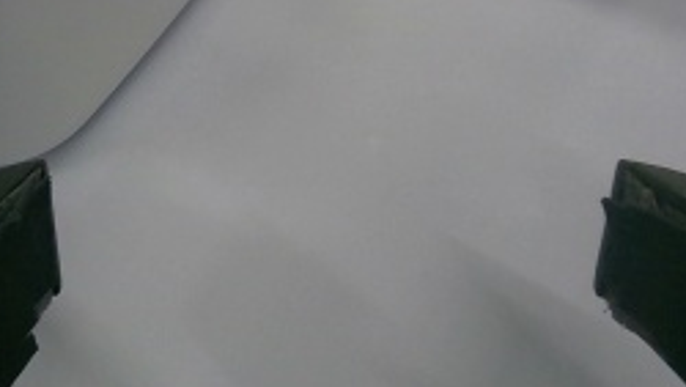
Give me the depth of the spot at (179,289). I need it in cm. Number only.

13

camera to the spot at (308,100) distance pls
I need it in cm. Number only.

15

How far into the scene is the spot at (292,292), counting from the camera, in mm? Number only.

126

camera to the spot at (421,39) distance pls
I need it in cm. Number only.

15

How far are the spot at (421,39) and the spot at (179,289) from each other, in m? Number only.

0.09

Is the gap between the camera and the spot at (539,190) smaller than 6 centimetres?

Nope.

